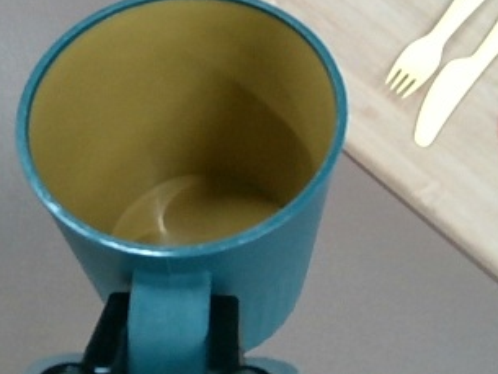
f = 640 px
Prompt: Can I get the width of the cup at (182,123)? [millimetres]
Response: approx. 68 millimetres

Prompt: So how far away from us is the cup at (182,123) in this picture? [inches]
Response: approx. 8.5 inches

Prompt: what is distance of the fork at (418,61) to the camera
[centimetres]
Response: approx. 45.5 centimetres

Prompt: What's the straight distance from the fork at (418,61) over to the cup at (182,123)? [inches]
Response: approx. 11.4 inches

